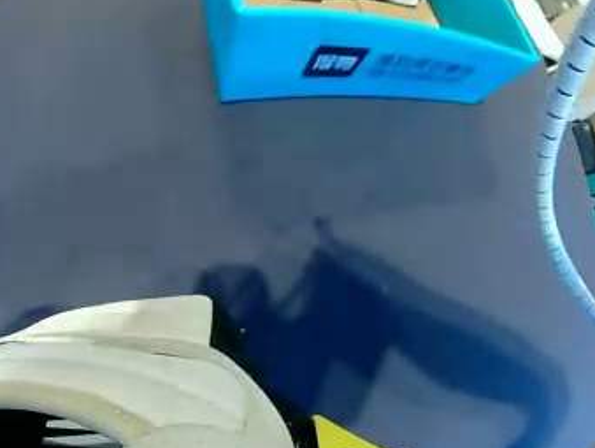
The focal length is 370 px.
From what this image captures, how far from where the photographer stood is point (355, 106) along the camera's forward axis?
424 mm

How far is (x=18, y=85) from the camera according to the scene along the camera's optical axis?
315mm

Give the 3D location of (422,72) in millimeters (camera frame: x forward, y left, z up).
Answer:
(383, -141, 177)

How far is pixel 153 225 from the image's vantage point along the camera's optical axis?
331 mm

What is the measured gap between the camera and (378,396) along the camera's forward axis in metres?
0.36

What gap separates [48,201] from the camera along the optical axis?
305 mm

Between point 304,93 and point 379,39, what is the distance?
11.3 centimetres

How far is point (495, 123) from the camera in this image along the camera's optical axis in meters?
0.50

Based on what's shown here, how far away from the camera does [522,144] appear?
0.51 m

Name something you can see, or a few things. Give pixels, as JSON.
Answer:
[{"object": "shoe", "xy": [53, 397]}]

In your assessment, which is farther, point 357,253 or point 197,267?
point 357,253

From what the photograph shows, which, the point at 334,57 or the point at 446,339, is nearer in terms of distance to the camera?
the point at 334,57

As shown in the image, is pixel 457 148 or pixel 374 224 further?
pixel 457 148

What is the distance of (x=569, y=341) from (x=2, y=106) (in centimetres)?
86.7

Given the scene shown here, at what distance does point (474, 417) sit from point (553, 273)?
26.5 cm

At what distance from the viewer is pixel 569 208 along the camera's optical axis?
1.739 feet

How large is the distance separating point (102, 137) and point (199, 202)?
125mm

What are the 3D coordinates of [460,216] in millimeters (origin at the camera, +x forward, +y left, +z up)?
(437, -206, 14)
